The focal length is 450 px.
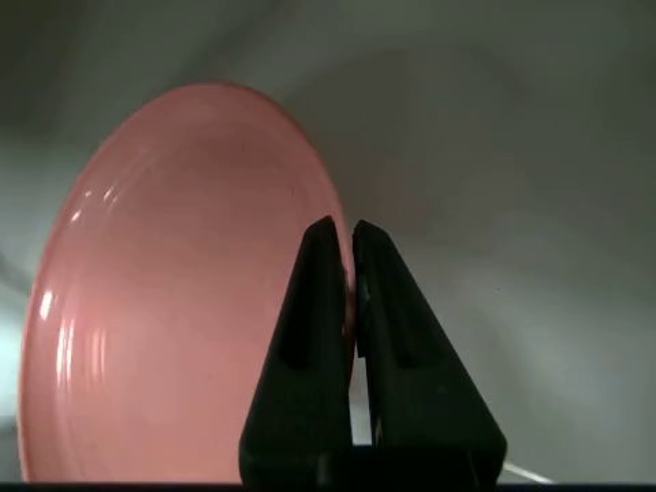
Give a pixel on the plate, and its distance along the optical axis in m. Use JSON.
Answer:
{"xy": [175, 274], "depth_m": 0.171}

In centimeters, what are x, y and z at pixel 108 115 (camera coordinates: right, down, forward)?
(-13.5, -8.0, 26.8)

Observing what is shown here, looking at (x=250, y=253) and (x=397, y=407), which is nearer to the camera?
(x=397, y=407)

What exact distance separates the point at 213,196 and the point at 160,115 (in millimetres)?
38

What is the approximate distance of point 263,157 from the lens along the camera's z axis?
14.9 centimetres

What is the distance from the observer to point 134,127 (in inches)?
6.80

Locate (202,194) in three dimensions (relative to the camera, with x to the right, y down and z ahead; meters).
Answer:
(-0.047, -0.019, 0.165)

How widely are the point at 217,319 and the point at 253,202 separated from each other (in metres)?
0.044

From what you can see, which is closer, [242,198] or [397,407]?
[397,407]

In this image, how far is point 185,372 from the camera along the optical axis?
6.41 inches

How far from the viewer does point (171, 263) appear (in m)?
0.172

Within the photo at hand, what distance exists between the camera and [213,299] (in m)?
0.162

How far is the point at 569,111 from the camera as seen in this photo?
18.2cm

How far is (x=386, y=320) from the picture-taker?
90 millimetres

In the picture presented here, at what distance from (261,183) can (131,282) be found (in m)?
0.073

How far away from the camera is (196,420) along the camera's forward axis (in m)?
0.156

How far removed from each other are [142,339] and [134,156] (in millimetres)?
74
